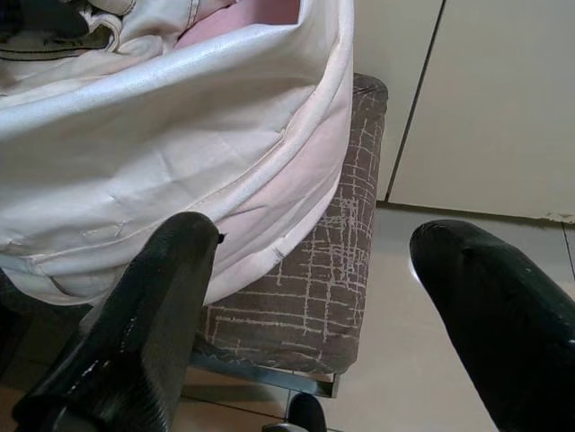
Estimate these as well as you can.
(1) Which one is closer to the lens, the spot at (48,257) or the brown patterned chair seen at (314,288), in this image?
Solution: spot at (48,257)
(2) Which one is closer to the lens, the spot at (455,308) or the spot at (270,95), in this image?
Solution: spot at (455,308)
(3) Which one is closer to the lens, the spot at (277,166) or the spot at (113,76), in this image?
Solution: spot at (113,76)
